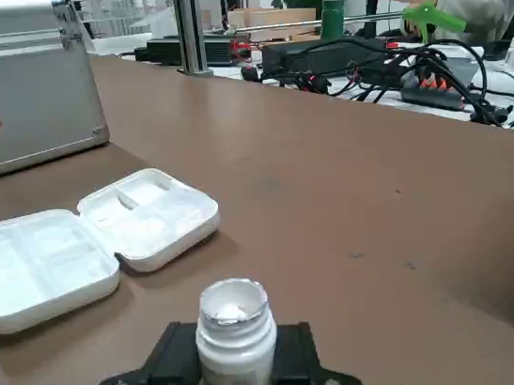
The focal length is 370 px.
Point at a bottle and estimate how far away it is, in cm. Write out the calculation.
Pixel: (235, 326)
Edge pixels: (198, 351), (273, 351)
Apparent size = 273 - 198 = 75 px
Actual size ≈ 2.6 cm
Distance from the camera = focal length × actual size / apparent size = 370 × 2.6 / 75 = 12.8 cm
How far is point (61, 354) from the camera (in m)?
0.188
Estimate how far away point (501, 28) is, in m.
1.159
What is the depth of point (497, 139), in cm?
40.9
